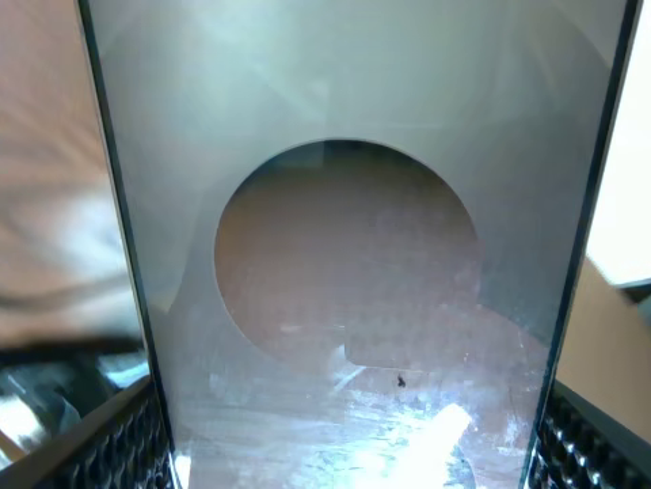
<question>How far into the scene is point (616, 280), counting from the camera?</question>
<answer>Estimated at 88.6 centimetres.</answer>
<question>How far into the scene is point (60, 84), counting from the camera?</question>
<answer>Estimated at 21.6 centimetres.</answer>
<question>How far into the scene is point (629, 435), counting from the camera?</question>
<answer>Estimated at 6.5 centimetres.</answer>
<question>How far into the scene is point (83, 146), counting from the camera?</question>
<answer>Estimated at 25.7 centimetres.</answer>
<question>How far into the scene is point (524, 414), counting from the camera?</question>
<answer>Estimated at 8.4 centimetres.</answer>
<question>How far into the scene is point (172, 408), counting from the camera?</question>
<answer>Estimated at 9.3 centimetres.</answer>
